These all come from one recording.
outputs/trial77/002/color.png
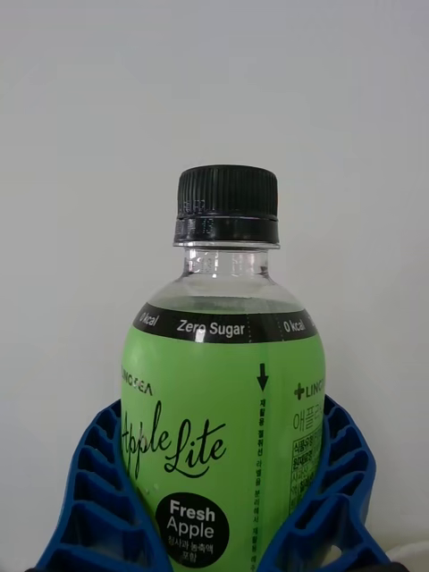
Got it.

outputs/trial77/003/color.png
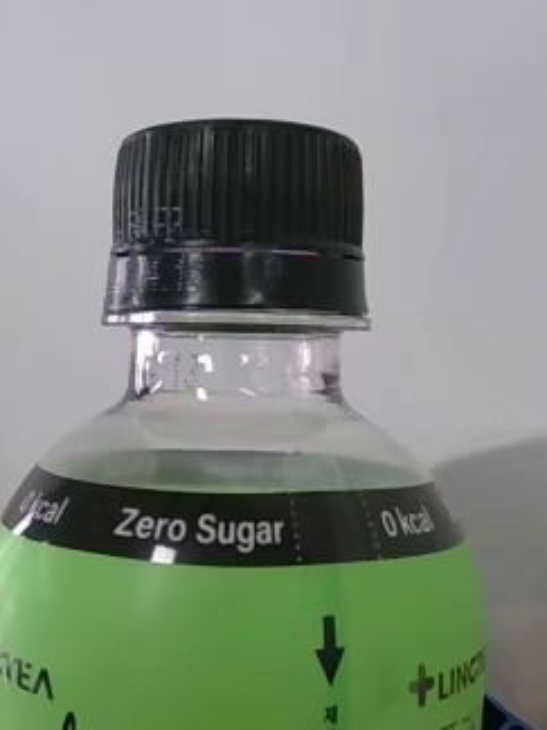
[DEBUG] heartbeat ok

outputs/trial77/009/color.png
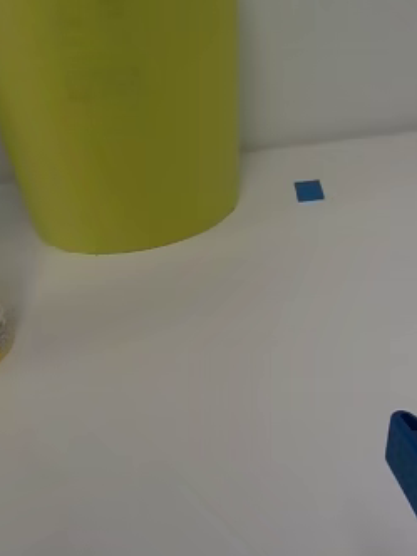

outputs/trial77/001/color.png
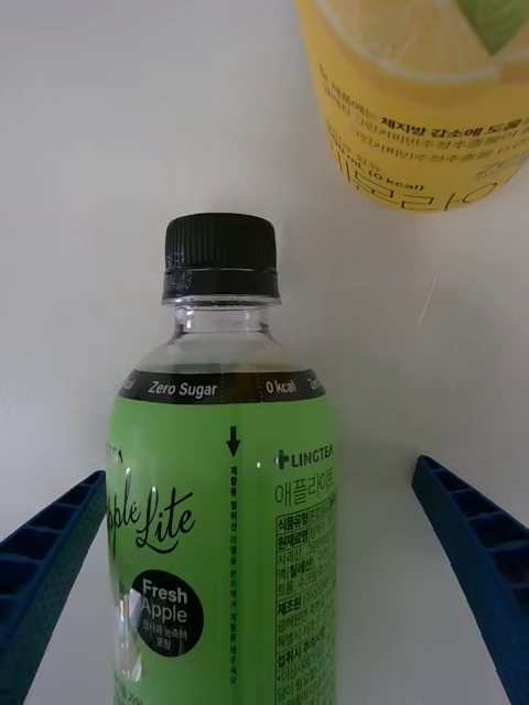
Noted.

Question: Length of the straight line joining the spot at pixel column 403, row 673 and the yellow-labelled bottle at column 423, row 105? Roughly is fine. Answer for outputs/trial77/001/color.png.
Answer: 170 millimeters.

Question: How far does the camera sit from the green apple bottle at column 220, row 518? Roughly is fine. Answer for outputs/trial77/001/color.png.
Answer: 92 millimeters.

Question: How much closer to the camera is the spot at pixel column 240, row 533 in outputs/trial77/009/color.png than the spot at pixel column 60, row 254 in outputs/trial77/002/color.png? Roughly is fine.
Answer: 47 millimeters.

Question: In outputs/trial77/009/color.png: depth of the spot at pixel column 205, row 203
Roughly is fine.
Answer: 441 millimeters.

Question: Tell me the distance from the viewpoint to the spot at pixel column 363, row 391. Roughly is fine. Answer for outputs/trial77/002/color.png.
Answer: 238 millimeters.

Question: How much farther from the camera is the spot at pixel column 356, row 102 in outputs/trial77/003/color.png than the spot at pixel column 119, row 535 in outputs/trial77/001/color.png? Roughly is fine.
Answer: 295 millimeters.

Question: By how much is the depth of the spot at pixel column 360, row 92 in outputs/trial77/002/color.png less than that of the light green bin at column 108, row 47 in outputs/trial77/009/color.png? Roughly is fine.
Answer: 127 millimeters.

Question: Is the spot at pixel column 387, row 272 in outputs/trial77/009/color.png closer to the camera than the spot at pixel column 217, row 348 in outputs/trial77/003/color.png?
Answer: Nope.

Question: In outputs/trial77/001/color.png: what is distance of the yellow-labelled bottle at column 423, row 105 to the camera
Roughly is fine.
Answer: 69 millimeters.

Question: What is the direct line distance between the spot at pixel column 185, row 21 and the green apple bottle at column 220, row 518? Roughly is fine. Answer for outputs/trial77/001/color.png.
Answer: 164 millimeters.

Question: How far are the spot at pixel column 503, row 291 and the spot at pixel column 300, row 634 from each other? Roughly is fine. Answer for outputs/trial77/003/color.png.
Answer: 329 millimeters.

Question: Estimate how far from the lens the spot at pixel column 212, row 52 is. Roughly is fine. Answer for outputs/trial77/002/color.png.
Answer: 253 millimeters.

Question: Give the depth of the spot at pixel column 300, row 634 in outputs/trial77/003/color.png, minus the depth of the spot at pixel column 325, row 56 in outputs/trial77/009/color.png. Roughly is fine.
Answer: -459 millimeters.

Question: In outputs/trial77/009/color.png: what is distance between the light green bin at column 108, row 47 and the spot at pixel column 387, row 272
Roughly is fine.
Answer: 201 millimeters.

